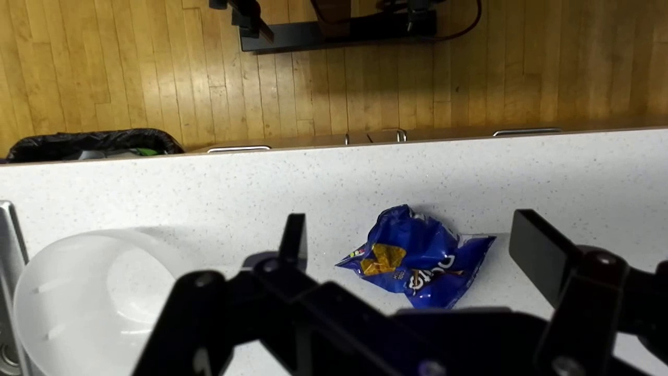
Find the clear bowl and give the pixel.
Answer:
(79, 292)

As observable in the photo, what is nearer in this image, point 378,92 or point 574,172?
point 574,172

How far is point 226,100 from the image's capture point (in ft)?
4.335

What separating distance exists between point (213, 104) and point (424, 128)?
730 millimetres

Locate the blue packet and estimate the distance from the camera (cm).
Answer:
(417, 261), 43.3 cm

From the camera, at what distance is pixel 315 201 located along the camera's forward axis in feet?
1.550

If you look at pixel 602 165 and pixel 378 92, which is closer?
pixel 602 165

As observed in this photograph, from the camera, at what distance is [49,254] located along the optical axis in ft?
1.359

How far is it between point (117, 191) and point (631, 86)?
148.4 cm

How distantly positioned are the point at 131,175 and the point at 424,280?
37.5 cm

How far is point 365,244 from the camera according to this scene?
0.454 meters

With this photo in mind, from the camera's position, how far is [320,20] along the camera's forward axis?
930 millimetres

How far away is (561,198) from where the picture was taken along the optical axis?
459 millimetres

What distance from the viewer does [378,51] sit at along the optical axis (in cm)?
127.5

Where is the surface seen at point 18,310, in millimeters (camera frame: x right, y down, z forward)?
(-351, 134, 422)

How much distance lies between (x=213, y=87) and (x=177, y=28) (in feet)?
0.723

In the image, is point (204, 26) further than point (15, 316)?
Yes

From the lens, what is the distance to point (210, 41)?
1289mm

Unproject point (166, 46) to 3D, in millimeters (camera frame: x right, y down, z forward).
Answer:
(-575, -484, 1297)
